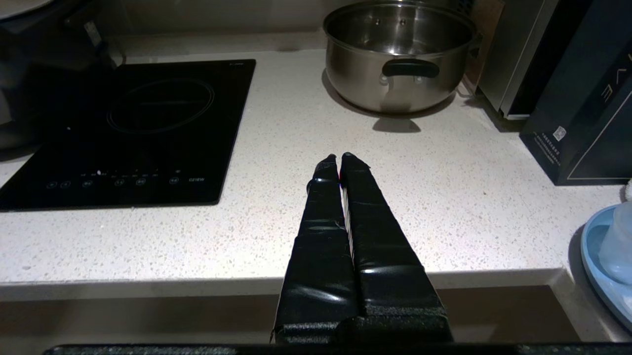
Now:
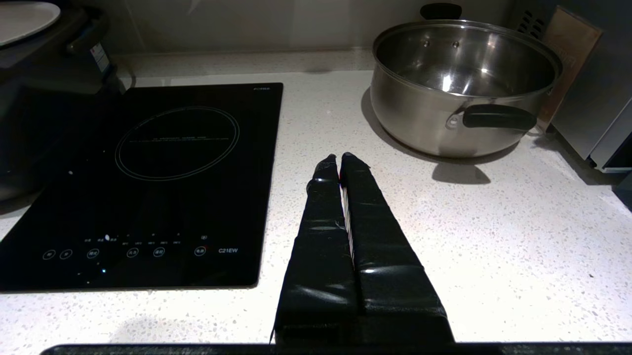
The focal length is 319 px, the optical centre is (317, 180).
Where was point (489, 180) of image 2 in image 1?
[419, 130]
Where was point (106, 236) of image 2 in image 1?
[98, 172]
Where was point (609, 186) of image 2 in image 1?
[517, 133]
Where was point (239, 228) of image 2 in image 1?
[207, 165]
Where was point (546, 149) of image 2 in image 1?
[474, 107]
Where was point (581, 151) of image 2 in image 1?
[495, 105]
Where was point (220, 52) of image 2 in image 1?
[201, 33]
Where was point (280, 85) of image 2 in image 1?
[253, 61]
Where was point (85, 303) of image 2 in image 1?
[81, 217]
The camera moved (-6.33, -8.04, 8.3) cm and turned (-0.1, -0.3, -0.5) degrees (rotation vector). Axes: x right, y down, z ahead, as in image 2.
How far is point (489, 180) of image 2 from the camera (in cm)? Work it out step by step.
In image 1: (419, 130)
Lens distortion: small
Corrected for the turn = (419, 130) rotated by (0.1, 0.3, 0.5) degrees = (421, 130)
Parallax in x = 421 - 489 = -68 px
Pixels from centre = 421 - 317 = 104 px
Depth = (focal length * move right - pixels from centre * move ahead) / parallax = (319 * (-6.33) - 104 * 8.3) / (-68) = (-2019.27 - 863.2) / (-68) = -2882.47 / (-68) = 42.4 cm
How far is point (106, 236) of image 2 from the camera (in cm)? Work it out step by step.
In image 1: (98, 172)
Lens distortion: small
Corrected for the turn = (98, 172) rotated by (0.1, 0.3, 0.5) degrees = (101, 170)
Parallax in y = 170 - 236 = -66 px
Pixels from centre = 170 - 180 = -10 px
Depth = (focal length * move down - pixels from centre * move ahead) / parallax = (319 * (-8.04) - (-10) * 8.3) / (-66) = (-2564.76 - (-83)) / (-66) = -2481.76 / (-66) = 37.6 cm
